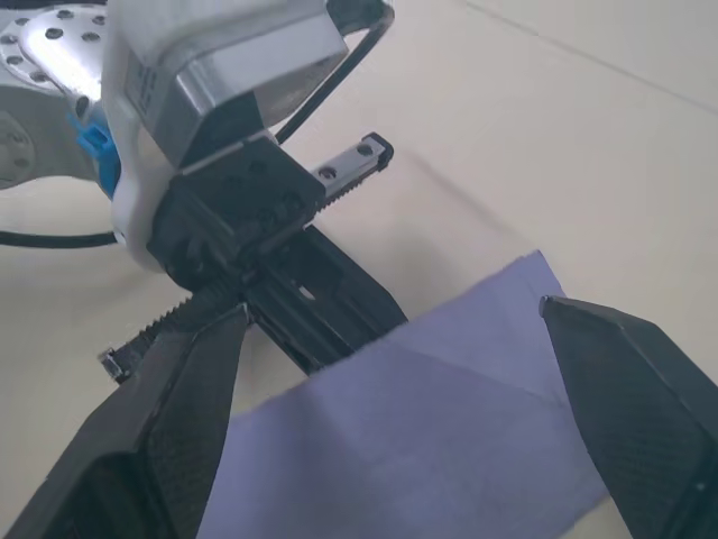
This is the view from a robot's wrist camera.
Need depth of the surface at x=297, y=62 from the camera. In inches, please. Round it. 3 in.
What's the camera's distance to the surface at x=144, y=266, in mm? 141 mm.
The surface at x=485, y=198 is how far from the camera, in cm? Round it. 22 cm.
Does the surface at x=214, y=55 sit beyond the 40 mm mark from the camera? Yep.
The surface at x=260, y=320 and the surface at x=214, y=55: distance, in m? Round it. 0.07 m.
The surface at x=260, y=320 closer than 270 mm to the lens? Yep.
